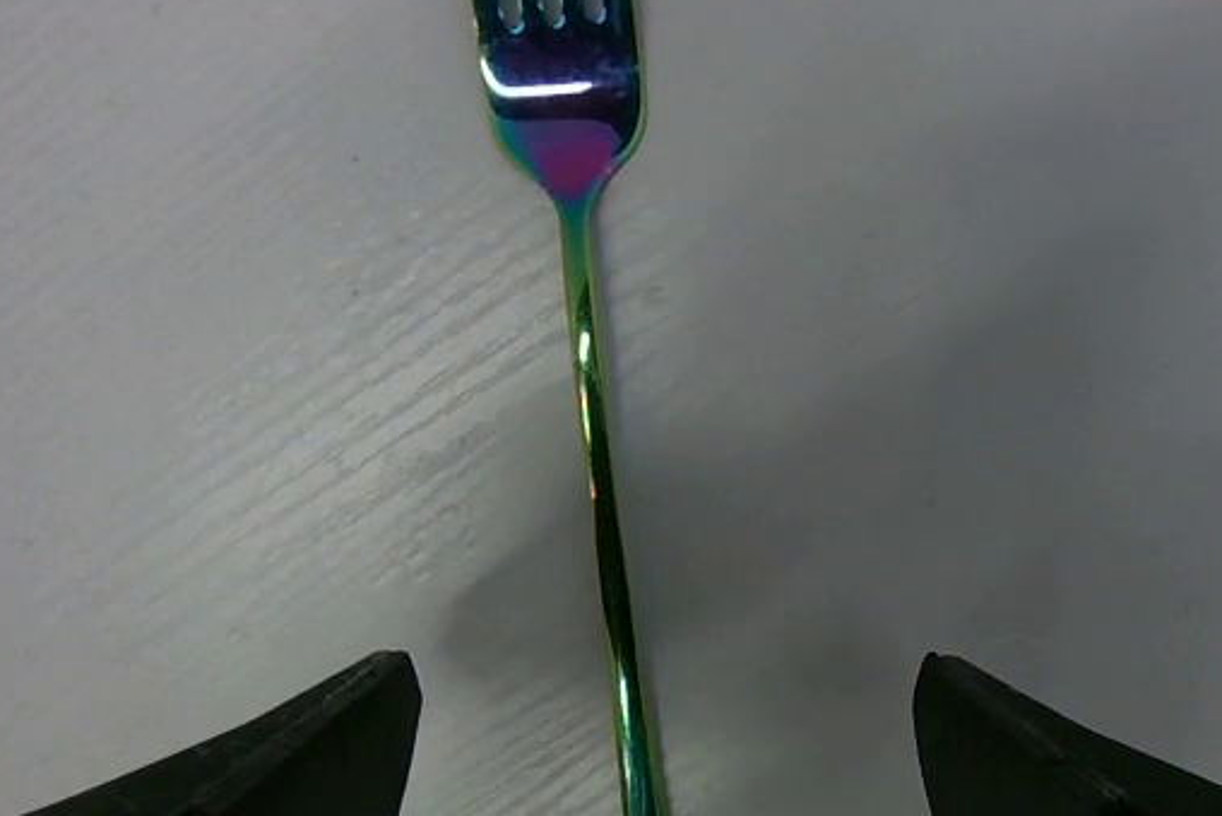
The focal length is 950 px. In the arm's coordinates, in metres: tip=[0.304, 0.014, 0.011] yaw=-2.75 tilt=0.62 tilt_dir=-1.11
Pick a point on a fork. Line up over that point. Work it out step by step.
Fork: pixel (559, 54)
Going straight down, the gripper lands at: (664, 652)
Offset right in the image ≈ -0.014 m
Offset up in the image ≈ 0.091 m
Image right, in the arm's axes = (cos(yaw), sin(yaw)) = (cos(-2.75), sin(-2.75)) = (-0.924, -0.382)
Image up, in the arm's axes = (-sin(yaw), cos(yaw)) = (0.382, -0.924)
Move = offset right × image right + offset up × image up = -0.014 × (-0.924, -0.382) + 0.091 × (0.382, -0.924) = (0.048, -0.079) m
New position = tip + move = (0.304, 0.014) + (0.048, -0.079) = (0.352, -0.065) m
Length of the move = √(0.048² + (-0.079)²) = 0.092 m
Lined up before moving (within 0.02 m)? 0.092 ≥ 0.02, so no
